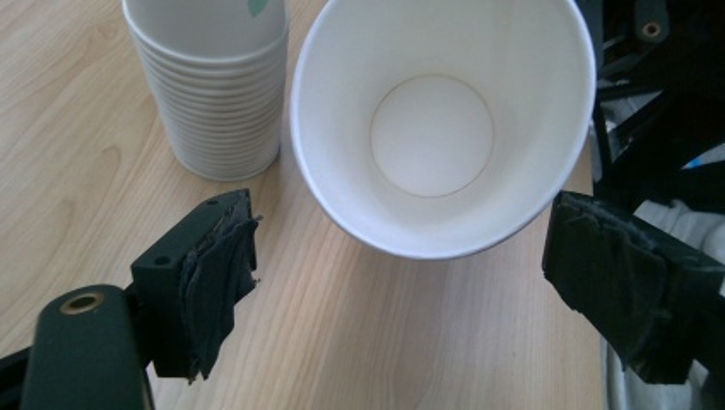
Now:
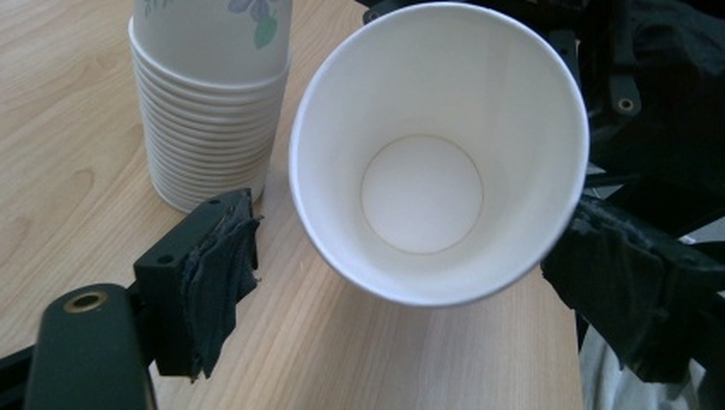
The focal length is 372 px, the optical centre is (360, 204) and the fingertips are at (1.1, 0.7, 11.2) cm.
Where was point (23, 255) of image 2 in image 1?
[75, 233]
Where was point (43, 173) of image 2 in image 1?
[75, 155]
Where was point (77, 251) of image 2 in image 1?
[120, 225]
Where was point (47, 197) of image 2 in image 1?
[83, 177]
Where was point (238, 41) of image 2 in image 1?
[232, 13]
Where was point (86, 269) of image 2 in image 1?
[131, 240]
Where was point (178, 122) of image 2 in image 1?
[187, 98]
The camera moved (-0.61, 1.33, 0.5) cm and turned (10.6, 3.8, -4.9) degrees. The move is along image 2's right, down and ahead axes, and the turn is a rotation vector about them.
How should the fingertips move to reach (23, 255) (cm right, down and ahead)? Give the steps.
In image 1: (75, 233)
Lens distortion: small
Without the rotation = (75, 233) rotated by (-10.6, -3.8, 4.9) degrees = (20, 280)
Disparity in y = 280 - 255 = 25 px
Pixels from centre = 280 - 204 = 76 px
Depth = (focal length × move down - pixels from centre × move ahead) / disparity = (372 × 1.33 - 76 × 0.5) / 25 = (494.76 - 38) / 25 = 456.76 / 25 = 18.3 cm
Right of the camera ≈ -16.8 cm
Down from the camera ≈ 2.6 cm
From the fingertips = (right, down, depth) - fingertips = (-16.8, 2.6, 18.3) - (1.1, 0.7, 11.2) = (-17.9, 1.9, 7.1) cm
Between the fingers? no
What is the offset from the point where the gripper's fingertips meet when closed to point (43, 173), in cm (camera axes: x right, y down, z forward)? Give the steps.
In image 1: (75, 155)
Lens distortion: small
Without the rotation = (75, 155) rotated by (-10.6, -3.8, 4.9) degrees = (41, 197)
Disparity in y = 197 - 173 = 24 px
Pixels from centre = 197 - 204 = -7 px
Depth = (focal length × move down - pixels from centre × move ahead) / disparity = (372 × 1.33 - (-7) × 0.5) / 24 = (494.76 - (-3.5)) / 24 = 498.26 / 24 = 20.8 cm
Right of the camera ≈ -17.9 cm
Down from the camera ≈ -1.7 cm
From the fingertips = (right, down, depth) - fingertips = (-17.9, -1.7, 20.8) - (1.1, 0.7, 11.2) = (-19.0, -2.4, 9.6) cm
Between the fingers? no
